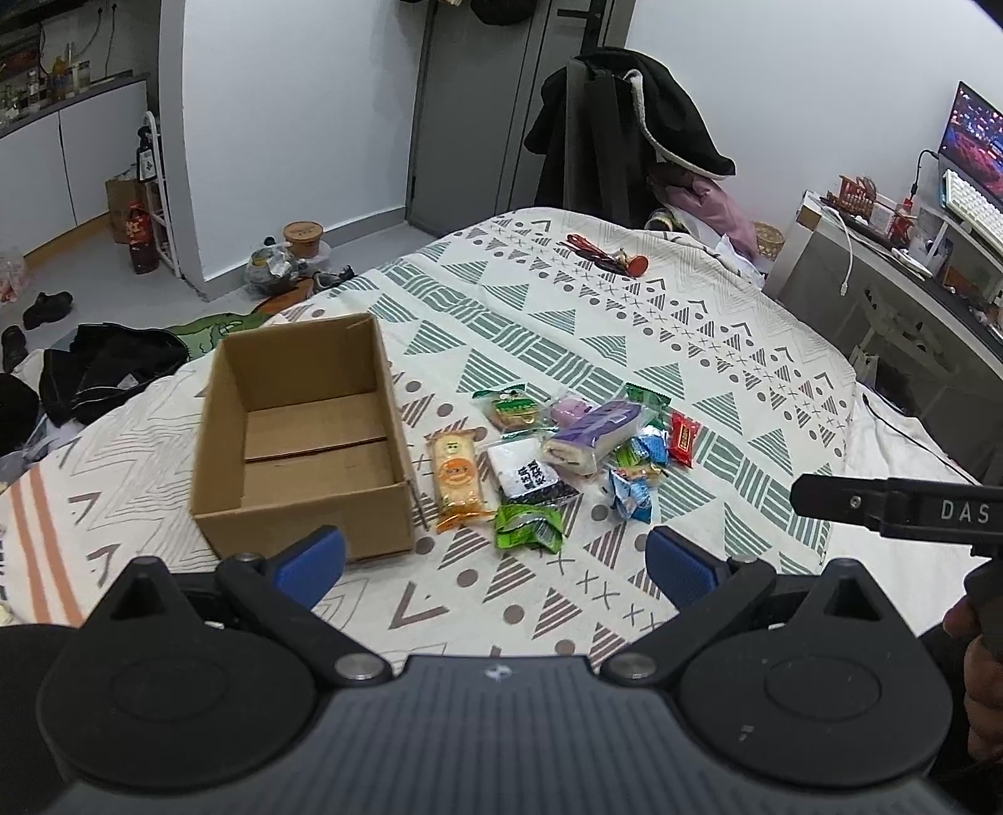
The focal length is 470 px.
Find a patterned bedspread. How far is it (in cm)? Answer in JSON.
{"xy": [493, 304], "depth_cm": 63.6}
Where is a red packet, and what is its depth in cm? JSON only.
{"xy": [684, 428], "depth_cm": 47.8}
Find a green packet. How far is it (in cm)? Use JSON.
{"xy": [520, 525], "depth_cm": 35.4}
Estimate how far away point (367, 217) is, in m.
1.682
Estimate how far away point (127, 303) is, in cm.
123.8
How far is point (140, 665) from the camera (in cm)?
4.7
